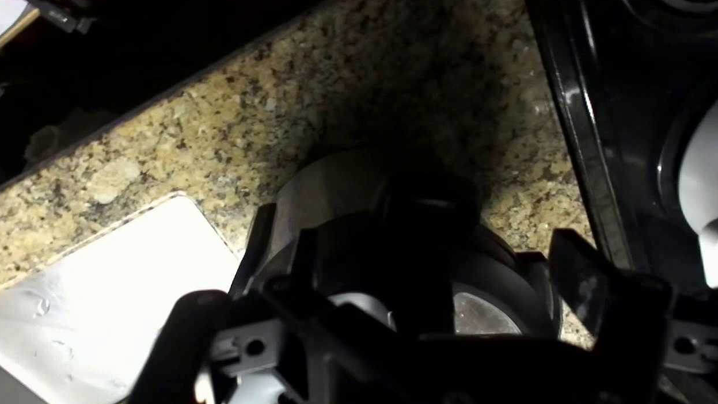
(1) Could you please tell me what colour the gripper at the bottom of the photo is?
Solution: Mostly black
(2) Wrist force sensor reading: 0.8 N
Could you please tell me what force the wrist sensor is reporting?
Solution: 0.8 N
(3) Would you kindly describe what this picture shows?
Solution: A dark gripper reaches over a round pot-like object with a black and silvery finish on a speckled stone counter, with a shiny metal basin on the left and a black stovetop on the right.
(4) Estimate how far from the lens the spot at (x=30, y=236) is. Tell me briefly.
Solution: Close to 18.1 inches.
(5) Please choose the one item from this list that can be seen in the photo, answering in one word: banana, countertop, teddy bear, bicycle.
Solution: Countertop
